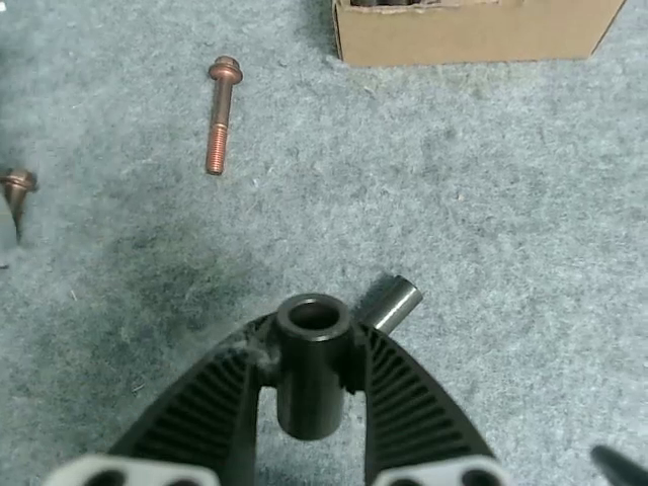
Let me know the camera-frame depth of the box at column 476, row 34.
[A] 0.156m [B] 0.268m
B
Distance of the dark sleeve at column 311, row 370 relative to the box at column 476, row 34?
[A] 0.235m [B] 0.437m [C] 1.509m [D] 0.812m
A
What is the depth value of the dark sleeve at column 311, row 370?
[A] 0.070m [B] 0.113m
B
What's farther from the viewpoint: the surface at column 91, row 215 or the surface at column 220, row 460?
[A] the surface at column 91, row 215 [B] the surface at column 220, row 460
A
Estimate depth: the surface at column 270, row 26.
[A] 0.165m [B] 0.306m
B
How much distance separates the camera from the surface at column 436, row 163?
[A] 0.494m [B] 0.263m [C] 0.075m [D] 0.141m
B
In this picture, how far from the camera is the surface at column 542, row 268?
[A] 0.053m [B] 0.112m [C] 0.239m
C
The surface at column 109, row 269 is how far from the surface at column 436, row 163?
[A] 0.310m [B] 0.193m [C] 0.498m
B
